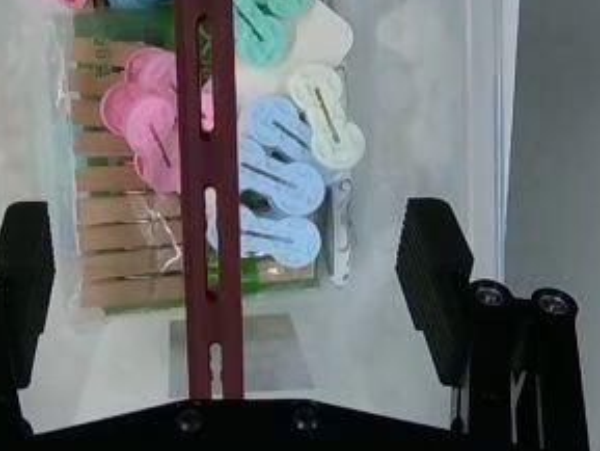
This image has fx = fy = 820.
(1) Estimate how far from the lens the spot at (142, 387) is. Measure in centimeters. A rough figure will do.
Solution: It's 37 centimeters away.
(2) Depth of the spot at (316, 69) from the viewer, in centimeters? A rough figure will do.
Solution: Close to 39 centimeters.
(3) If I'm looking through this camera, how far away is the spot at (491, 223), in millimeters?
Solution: It's roughly 293 millimeters from the lens.
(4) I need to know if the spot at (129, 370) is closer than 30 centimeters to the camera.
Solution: No
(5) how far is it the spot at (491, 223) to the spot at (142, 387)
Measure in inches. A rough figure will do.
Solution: Just about 7 inches.
